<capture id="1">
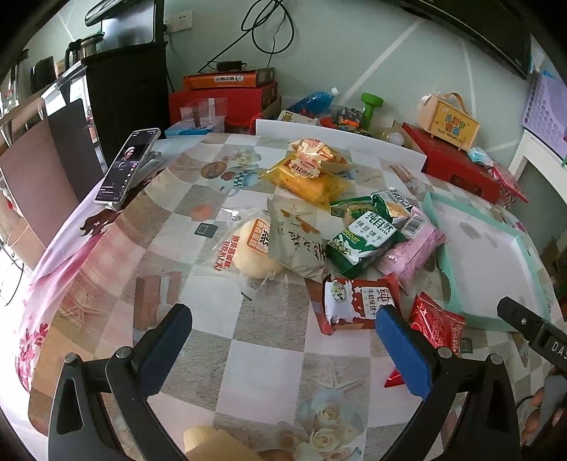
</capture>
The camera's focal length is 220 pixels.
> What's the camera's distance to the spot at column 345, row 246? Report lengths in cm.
21.1 cm
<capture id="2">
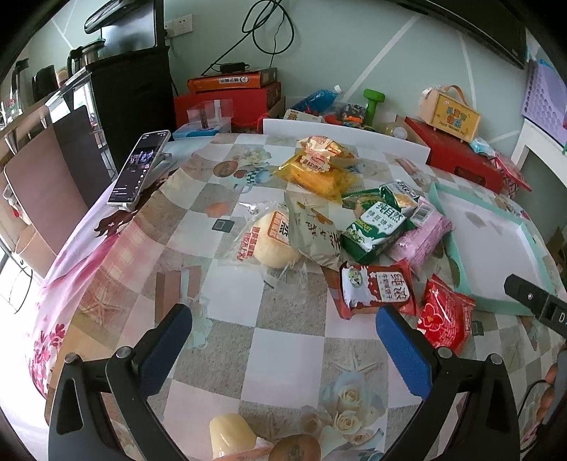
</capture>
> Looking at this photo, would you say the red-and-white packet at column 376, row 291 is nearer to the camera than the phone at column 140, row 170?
Yes
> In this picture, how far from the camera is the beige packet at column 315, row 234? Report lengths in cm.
20.5 cm
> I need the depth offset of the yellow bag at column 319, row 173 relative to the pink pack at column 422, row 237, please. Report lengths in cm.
6.4 cm
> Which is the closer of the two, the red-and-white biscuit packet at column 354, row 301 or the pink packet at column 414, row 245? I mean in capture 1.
The red-and-white biscuit packet
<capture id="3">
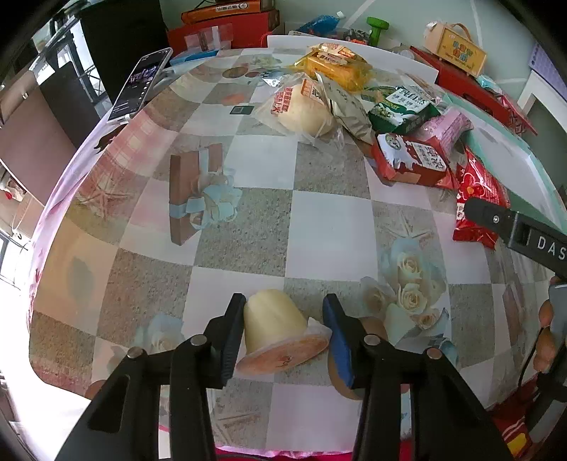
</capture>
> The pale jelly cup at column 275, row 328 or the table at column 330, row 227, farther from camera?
The table
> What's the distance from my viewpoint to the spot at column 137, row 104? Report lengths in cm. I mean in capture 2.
39.9 cm
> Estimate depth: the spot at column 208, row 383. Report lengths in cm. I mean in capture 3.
6.2 cm
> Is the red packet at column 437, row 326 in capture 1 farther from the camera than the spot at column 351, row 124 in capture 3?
No
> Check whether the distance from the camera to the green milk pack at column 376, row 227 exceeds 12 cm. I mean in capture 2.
Yes
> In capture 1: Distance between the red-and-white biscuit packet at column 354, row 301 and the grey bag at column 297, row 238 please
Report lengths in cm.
7.6 cm
